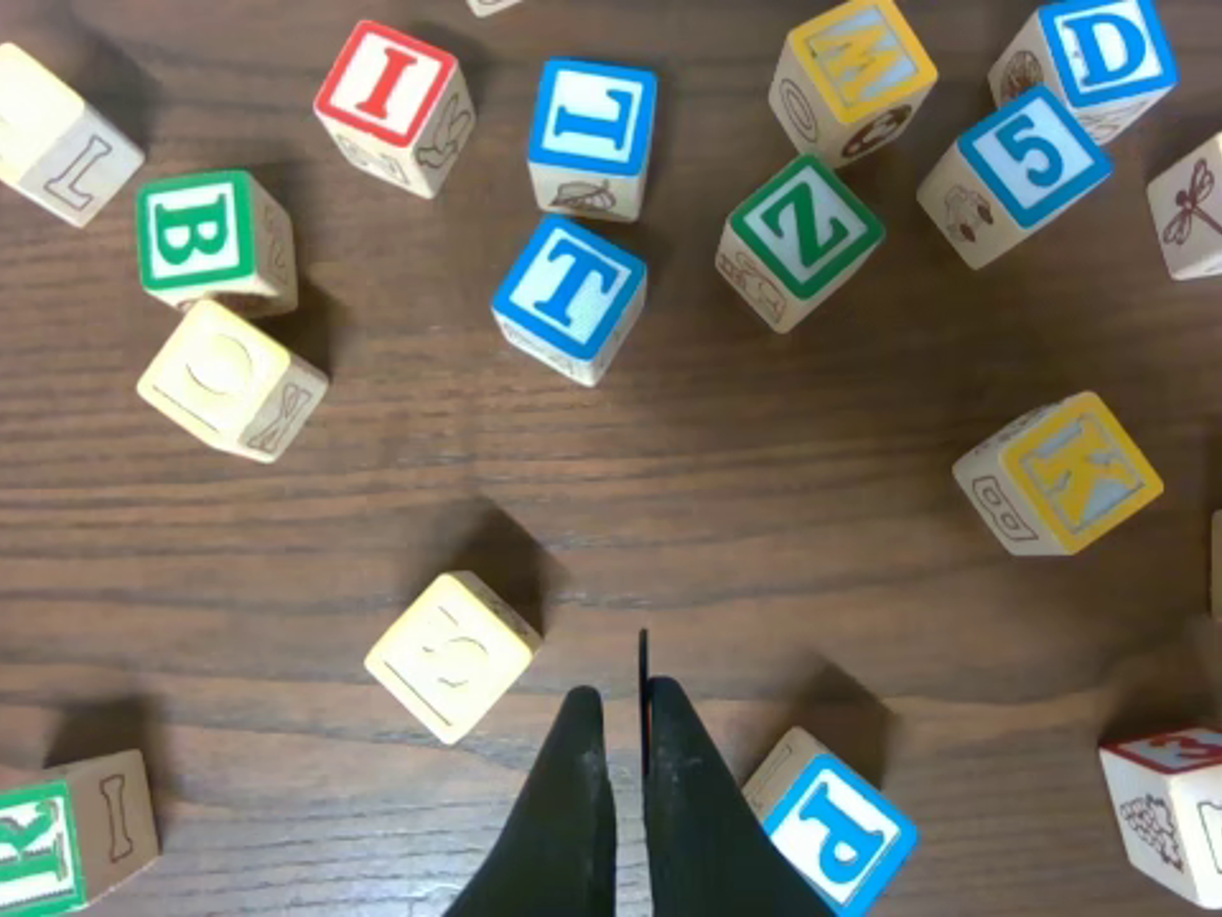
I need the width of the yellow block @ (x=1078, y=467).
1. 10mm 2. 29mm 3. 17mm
2
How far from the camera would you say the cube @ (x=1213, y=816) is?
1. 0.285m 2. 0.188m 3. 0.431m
2
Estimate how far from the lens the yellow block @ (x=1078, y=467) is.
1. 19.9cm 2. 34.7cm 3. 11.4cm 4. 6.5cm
1
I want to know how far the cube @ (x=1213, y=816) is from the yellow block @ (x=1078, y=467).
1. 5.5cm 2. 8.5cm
2
